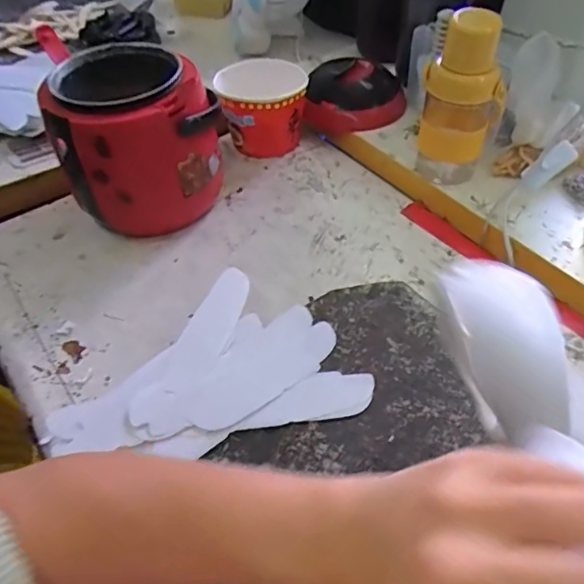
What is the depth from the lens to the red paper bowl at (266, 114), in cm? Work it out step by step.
Edge pixels: (260, 58), (260, 158)
Actual size across the view ≈ 14.7 cm
Size in pixels = 158 - 58 = 100 px
Focal length ≈ 520 px
Distance = focal length · actual size / size in pixels = 520 · 14.7 / 100 = 76.4 cm
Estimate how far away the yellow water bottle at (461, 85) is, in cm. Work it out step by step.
Edge pixels: (470, 7), (453, 185)
Actual size across the view ≈ 21.9 cm
Size in pixels = √((470 - 453)² + (185 - 7)²) = 179 px
Distance = focal length · actual size / size in pixels = 520 · 21.9 / 179 = 63.6 cm
